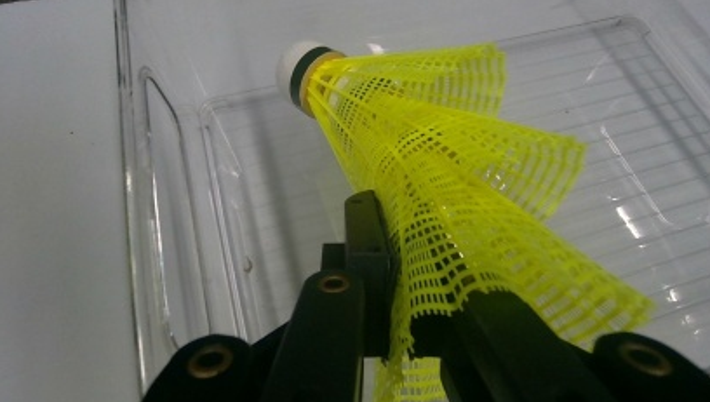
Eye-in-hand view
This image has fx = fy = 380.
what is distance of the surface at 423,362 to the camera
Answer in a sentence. The camera is separated from the surface at 423,362 by 7.6 centimetres.
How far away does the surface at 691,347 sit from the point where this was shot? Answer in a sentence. The surface at 691,347 appears at a camera distance of 15.4 centimetres.
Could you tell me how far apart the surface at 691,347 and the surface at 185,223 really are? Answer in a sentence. The 3D distance between the surface at 691,347 and the surface at 185,223 comes to 21.4 centimetres.
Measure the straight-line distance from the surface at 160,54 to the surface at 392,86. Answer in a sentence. The real-world distance between the surface at 160,54 and the surface at 392,86 is approximately 14.3 centimetres.
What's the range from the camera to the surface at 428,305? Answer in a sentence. Relative to the camera, the surface at 428,305 sits at a depth of 7.1 centimetres.
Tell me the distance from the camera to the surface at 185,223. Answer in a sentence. The estimated depth of the surface at 185,223 from the camera is 16.0 centimetres.
